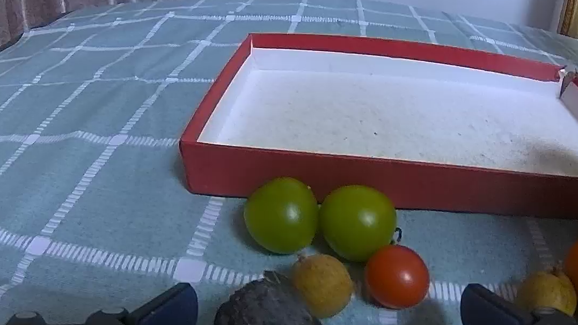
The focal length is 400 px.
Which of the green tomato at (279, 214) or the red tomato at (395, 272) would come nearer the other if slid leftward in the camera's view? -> the red tomato
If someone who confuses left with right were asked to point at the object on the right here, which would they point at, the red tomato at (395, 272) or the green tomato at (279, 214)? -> the green tomato
